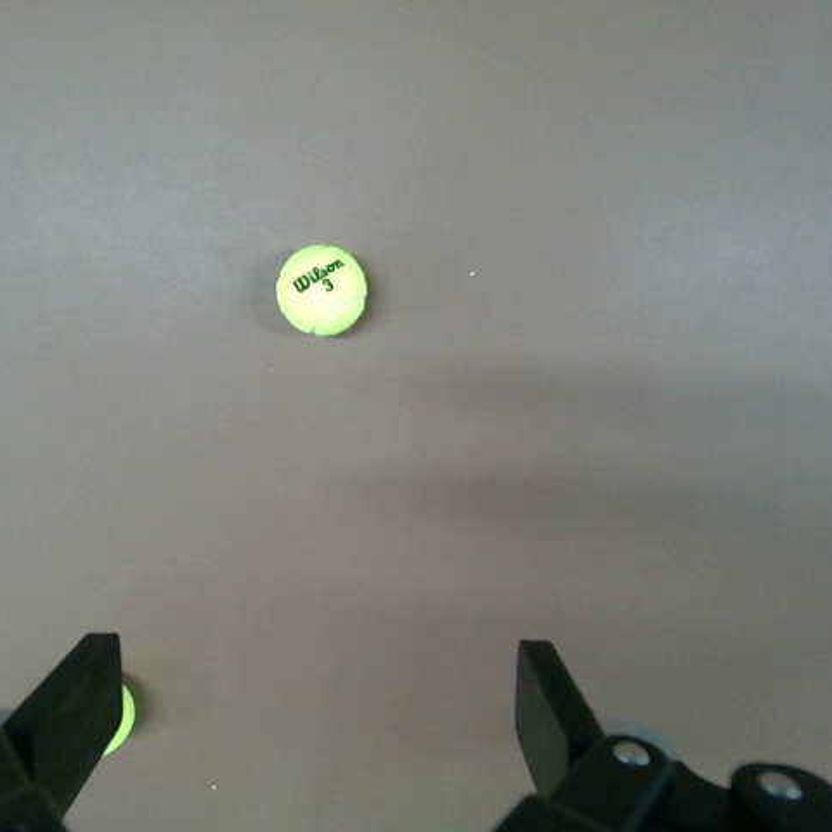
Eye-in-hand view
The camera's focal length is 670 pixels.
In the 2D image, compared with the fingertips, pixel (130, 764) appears lower.
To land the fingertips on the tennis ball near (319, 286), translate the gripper 2 centimetres to the left, 13 centimetres up and 34 centimetres forward.
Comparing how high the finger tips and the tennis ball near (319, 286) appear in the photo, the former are lower.
